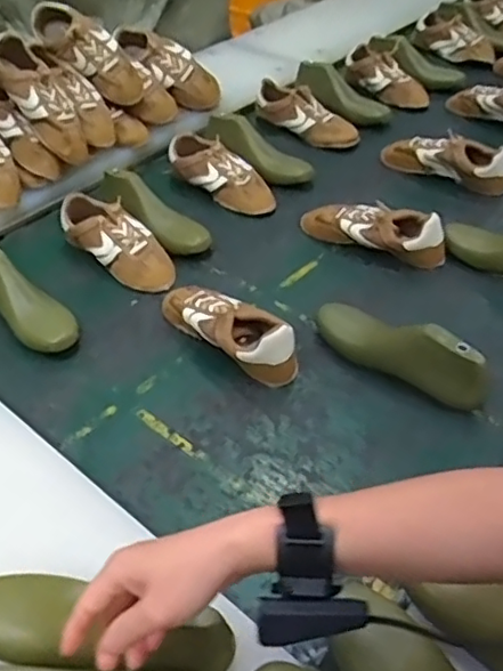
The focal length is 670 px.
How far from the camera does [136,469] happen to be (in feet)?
2.454

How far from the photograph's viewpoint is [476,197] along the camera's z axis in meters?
1.219

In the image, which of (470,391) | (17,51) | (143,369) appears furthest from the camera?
(17,51)

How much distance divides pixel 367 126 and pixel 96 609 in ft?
3.804

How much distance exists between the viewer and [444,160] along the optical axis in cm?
120.1

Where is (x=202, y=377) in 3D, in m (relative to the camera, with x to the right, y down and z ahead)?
(-0.063, 0.054, 0.865)

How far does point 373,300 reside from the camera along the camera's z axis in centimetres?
101.0

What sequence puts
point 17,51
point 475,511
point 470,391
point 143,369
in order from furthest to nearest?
point 17,51 → point 143,369 → point 470,391 → point 475,511

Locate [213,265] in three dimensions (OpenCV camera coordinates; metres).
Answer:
(-0.059, -0.109, 1.046)

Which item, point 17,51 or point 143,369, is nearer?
point 143,369

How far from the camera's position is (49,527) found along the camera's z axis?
2.096ft

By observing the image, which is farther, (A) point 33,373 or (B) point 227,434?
(A) point 33,373

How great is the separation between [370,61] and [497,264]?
0.712 metres

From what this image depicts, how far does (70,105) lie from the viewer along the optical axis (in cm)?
113.9

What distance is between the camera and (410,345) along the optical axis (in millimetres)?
807

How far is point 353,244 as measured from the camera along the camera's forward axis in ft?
3.455

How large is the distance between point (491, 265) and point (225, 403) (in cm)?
48.3

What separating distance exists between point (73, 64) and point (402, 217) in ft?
2.106

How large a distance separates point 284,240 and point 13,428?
1.868 feet

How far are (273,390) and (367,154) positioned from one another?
652mm

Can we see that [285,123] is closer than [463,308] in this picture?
No

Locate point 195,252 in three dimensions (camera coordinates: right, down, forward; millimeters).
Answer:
(-87, -128, 1047)

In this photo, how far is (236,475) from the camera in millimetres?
750
